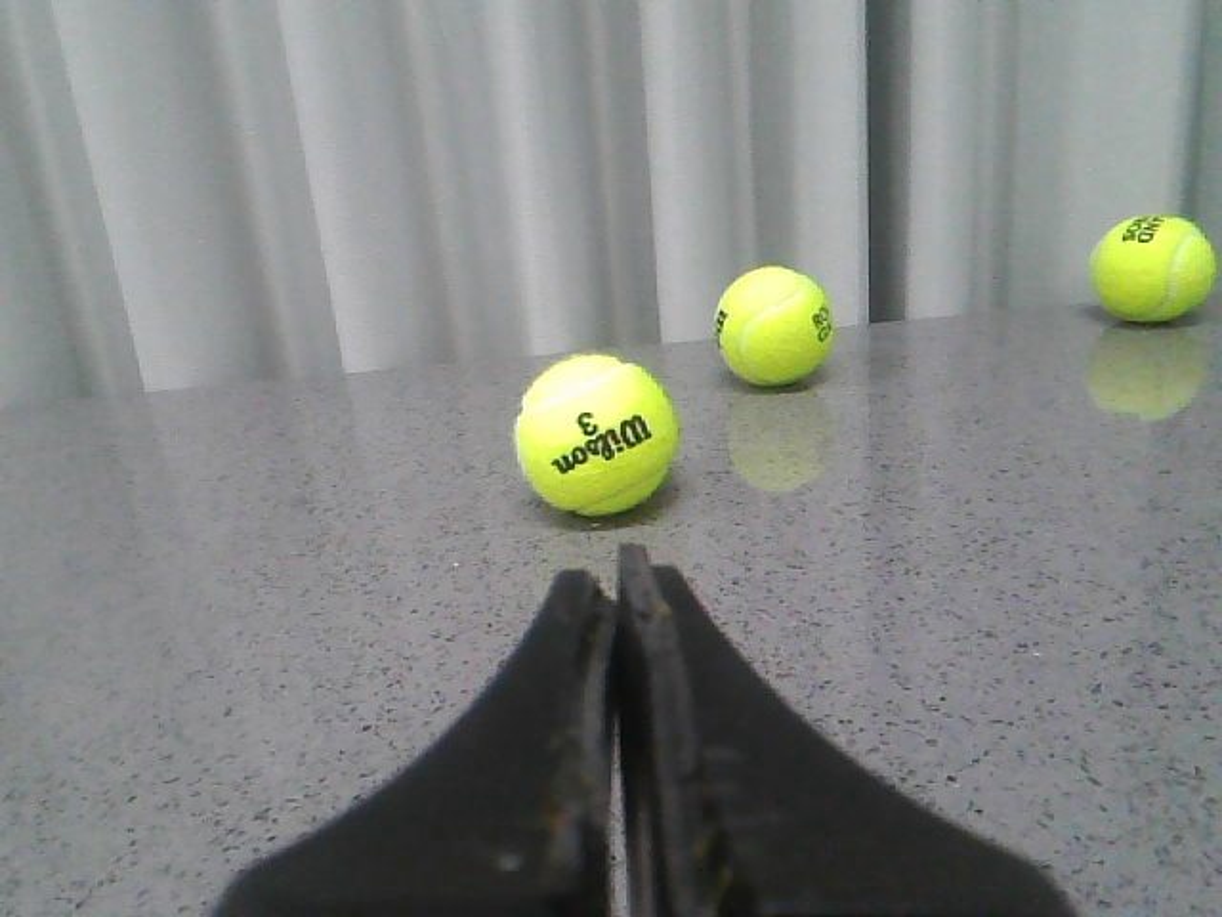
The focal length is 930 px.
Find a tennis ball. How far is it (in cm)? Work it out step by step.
Pixel: (596, 430)
Edges: (520, 410), (671, 461)
Apparent size = sqrt((671 - 520)**2 + (461 - 410)**2) = 159 px
True size ~ 6.5 cm
Distance from the camera = focal length * true size / apparent size = 930 * 6.5 / 159 = 38.0 cm
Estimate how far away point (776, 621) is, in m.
0.308
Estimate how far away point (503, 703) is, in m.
0.085
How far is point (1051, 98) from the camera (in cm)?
64.3
